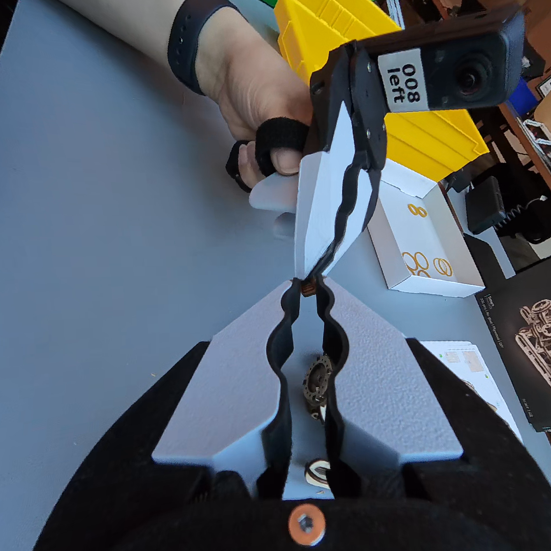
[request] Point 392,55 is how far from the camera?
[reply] 20.4cm
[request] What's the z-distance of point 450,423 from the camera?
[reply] 6.3cm
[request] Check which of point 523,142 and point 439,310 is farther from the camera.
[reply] point 523,142
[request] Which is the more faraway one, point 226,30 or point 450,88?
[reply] point 226,30
